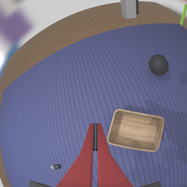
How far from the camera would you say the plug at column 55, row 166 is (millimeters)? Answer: ~203 millimeters.
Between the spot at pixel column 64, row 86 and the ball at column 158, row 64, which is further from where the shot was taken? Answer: The spot at pixel column 64, row 86.
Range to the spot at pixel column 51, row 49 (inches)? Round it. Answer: ~75 inches.
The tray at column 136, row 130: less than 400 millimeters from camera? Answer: Yes.
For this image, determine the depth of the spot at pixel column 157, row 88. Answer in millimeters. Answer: ~228 millimeters.
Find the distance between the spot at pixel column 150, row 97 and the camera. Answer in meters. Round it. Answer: ~0.23 meters.
